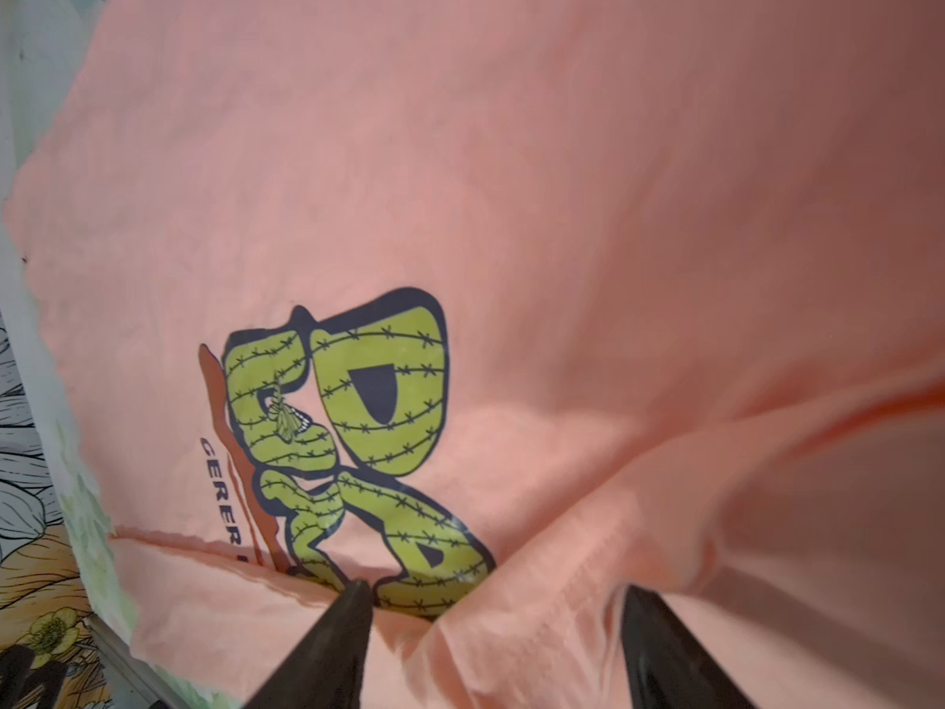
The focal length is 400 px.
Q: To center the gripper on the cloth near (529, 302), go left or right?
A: right
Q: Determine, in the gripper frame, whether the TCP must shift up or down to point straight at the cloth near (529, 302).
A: up
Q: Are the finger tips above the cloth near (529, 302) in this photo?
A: nope
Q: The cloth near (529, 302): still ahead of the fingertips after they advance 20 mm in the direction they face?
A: yep
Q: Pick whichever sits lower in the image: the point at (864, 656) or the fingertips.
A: the point at (864, 656)
